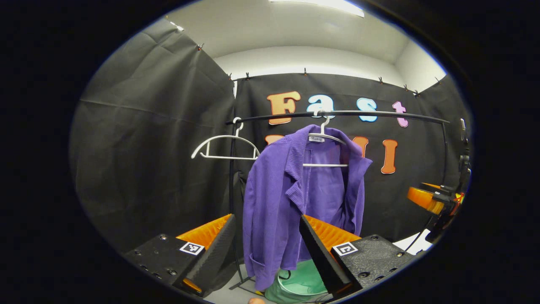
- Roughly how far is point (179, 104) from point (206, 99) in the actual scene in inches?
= 10.2
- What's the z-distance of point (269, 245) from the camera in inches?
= 10.1
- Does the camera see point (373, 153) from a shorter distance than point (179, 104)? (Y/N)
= N.
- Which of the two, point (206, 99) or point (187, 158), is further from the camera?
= point (206, 99)
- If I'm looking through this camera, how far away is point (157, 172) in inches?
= 15.3
